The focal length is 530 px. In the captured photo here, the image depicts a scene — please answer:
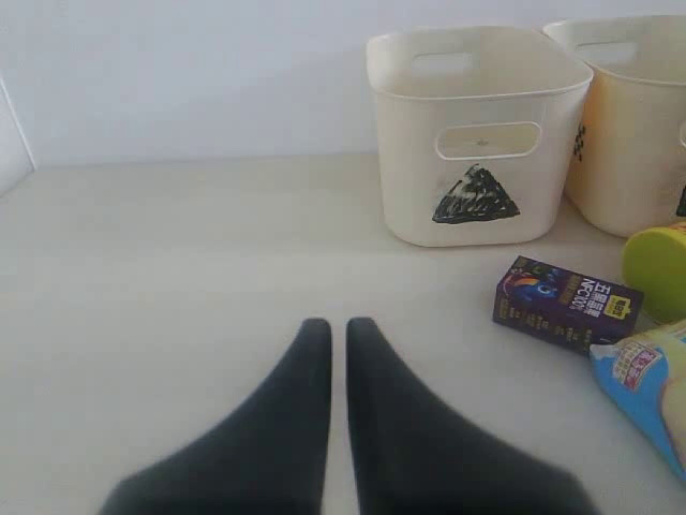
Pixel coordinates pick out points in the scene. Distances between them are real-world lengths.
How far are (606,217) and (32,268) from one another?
1.771 ft

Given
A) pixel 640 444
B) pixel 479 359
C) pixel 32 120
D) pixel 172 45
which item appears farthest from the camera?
pixel 32 120

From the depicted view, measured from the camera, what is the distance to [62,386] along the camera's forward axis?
1.241ft

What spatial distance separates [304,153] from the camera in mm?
707

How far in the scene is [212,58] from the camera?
2.110 feet

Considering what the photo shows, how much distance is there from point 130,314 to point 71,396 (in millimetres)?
86

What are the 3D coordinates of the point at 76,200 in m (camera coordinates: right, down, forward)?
(-0.316, -0.040, 0.637)

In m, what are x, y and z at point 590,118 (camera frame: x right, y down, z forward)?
(0.218, -0.101, 0.466)

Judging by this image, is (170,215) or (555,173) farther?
(170,215)

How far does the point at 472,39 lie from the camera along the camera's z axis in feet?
1.997

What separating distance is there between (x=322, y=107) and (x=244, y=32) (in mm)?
126

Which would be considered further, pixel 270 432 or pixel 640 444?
pixel 640 444

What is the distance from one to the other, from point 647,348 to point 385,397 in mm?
281

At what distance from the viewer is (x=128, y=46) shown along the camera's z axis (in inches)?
25.18

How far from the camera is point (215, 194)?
62.2cm

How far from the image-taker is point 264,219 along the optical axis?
0.563m

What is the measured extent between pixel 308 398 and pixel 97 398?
34.1 centimetres

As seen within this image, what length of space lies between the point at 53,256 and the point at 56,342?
142 mm

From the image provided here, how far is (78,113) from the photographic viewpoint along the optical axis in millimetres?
690

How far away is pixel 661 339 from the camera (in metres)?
0.299

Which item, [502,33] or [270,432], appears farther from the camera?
[502,33]

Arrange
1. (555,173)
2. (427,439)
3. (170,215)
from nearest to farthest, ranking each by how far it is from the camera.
1. (427,439)
2. (555,173)
3. (170,215)

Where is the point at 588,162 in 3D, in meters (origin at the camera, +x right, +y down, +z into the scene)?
(0.226, -0.065, 0.483)
